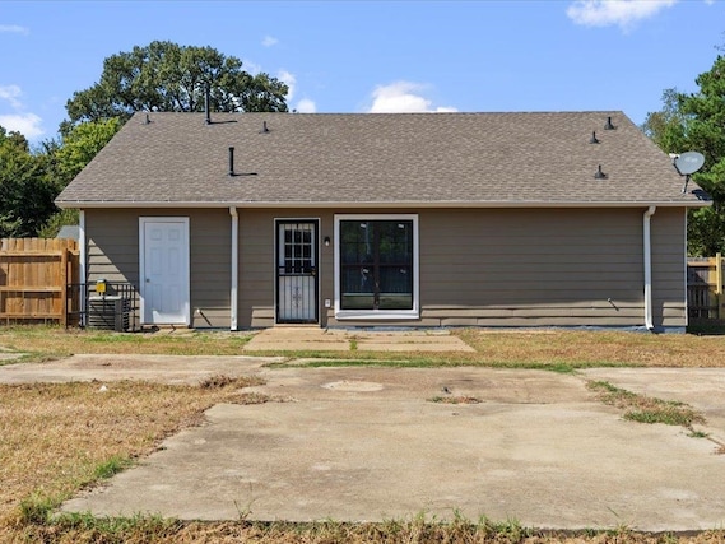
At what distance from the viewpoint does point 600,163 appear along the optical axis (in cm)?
1421

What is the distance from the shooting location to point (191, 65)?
43.7m

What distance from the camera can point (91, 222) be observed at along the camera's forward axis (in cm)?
1342

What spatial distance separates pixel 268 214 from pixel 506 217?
4375 millimetres

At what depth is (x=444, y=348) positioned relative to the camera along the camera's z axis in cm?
1058

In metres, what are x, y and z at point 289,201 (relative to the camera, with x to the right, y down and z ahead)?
(-1.29, -1.25, 13.00)

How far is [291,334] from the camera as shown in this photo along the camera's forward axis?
12.4 meters

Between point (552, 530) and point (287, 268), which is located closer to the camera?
point (552, 530)

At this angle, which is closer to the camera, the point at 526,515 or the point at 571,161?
the point at 526,515

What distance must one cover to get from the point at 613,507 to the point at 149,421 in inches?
130

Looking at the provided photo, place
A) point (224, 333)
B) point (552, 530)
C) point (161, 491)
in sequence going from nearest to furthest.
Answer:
point (552, 530) → point (161, 491) → point (224, 333)

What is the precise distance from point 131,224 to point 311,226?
10.7 ft

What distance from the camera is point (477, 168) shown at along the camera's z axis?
14.1 m

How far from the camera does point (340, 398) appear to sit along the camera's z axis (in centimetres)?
633

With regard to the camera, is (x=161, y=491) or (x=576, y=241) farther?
(x=576, y=241)

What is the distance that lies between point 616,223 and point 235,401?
30.9ft

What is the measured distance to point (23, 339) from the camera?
1154 centimetres

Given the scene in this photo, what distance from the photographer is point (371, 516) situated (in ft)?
10.4

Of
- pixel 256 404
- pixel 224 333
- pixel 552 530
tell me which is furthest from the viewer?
pixel 224 333

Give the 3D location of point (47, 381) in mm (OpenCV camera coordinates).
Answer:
(-3065, 1068, 7170)

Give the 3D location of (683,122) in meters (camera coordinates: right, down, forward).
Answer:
(15.82, -7.34, 35.45)

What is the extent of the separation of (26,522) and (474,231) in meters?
11.0

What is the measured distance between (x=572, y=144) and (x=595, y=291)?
3594 mm
